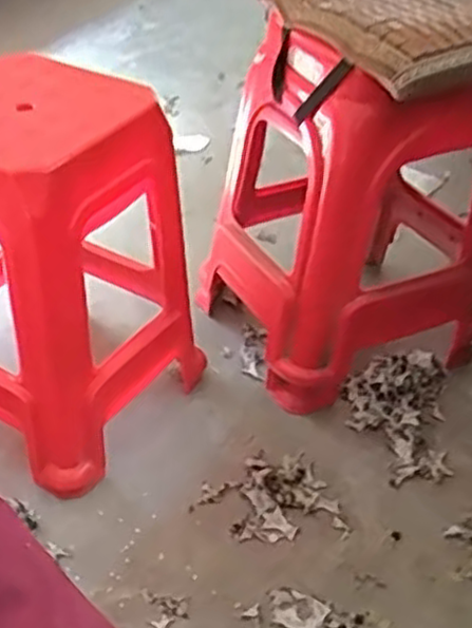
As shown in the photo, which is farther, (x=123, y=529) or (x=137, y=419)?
(x=137, y=419)

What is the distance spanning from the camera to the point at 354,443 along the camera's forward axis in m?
1.249

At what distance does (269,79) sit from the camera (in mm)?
1242

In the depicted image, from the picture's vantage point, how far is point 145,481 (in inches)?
45.19

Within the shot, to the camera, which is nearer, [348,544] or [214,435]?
[348,544]

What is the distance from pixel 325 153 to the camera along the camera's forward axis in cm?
117.5

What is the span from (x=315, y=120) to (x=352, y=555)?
63.1 cm

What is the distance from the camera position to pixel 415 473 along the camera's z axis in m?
1.211

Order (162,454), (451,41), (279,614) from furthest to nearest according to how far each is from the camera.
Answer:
(162,454)
(451,41)
(279,614)

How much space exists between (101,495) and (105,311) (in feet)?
1.625

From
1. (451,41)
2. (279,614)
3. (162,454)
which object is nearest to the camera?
(279,614)

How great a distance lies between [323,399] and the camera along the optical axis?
1337 mm

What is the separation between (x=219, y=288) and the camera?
1.537 m

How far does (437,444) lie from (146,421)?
1.569 ft

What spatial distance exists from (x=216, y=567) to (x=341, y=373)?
0.444 m

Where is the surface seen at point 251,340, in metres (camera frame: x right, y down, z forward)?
(0.026, 0.058, 1.452)

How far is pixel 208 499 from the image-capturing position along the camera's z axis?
1.128m

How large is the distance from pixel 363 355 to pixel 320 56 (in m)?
0.476

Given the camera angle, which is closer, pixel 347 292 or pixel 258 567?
pixel 258 567

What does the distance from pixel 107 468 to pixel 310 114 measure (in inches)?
23.34

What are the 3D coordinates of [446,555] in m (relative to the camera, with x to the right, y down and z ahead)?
(0.305, 0.356, 1.098)

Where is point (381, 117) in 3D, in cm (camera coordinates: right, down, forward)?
(18.0, -24.1, 110.3)

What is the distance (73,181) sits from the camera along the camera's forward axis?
934 mm
